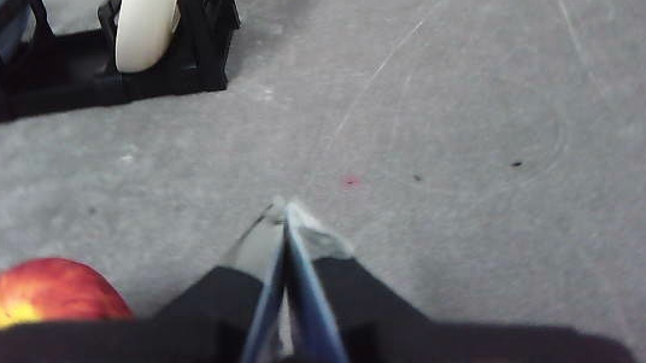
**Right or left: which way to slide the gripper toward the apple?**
left

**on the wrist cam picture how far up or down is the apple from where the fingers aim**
down by 6.3 cm

